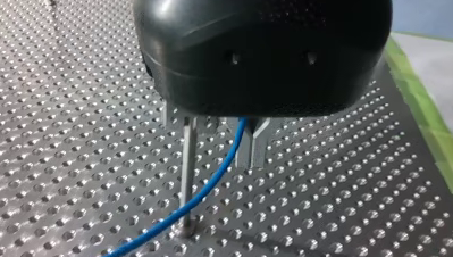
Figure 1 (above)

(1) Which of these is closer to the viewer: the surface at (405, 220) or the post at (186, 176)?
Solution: the post at (186, 176)
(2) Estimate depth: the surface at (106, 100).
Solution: 0.382 meters
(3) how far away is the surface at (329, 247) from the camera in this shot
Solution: 0.268 meters
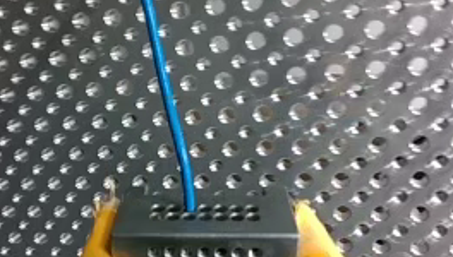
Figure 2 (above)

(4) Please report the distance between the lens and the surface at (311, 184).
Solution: 0.295 meters
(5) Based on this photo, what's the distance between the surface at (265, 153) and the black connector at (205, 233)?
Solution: 0.191 meters
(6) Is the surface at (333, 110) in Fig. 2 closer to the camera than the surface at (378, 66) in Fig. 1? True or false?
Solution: true
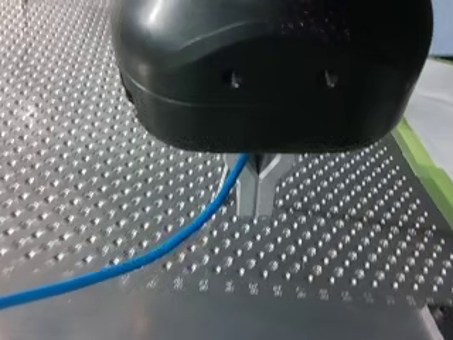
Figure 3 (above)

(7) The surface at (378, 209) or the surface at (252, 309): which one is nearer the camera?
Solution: the surface at (252, 309)
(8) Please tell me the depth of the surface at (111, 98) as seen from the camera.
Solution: 0.505 meters
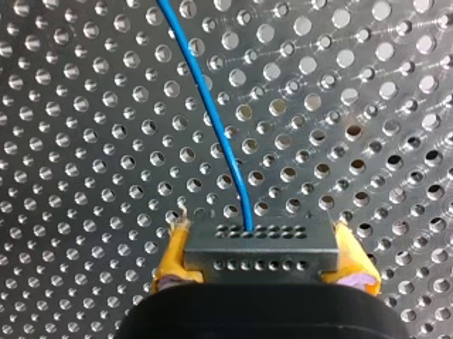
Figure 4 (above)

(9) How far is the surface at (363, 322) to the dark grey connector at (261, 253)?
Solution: 0.037 meters
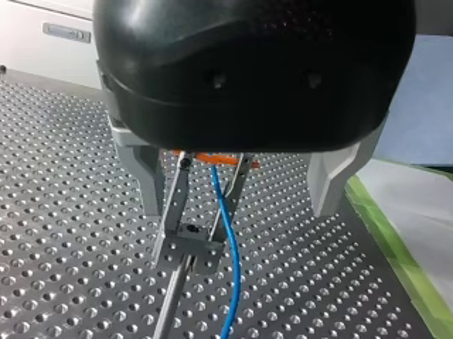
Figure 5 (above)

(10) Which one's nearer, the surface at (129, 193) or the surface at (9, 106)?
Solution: the surface at (129, 193)
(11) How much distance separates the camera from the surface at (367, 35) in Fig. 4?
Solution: 0.219 meters
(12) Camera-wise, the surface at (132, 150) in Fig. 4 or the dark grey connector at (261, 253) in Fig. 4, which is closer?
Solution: the dark grey connector at (261, 253) in Fig. 4
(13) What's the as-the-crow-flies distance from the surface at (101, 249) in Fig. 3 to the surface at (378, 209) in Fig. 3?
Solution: 0.288 meters
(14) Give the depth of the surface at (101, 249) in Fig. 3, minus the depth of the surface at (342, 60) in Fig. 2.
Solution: 0.059 meters
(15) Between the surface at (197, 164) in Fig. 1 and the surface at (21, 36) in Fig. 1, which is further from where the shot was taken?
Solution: the surface at (21, 36) in Fig. 1
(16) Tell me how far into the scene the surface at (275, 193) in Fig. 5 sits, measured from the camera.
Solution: 0.547 meters
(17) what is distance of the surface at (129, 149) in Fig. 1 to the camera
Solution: 0.327 meters
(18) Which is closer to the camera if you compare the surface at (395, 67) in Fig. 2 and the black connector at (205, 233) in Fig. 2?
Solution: the black connector at (205, 233) in Fig. 2
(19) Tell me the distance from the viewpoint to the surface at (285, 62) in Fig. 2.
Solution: 0.280 meters
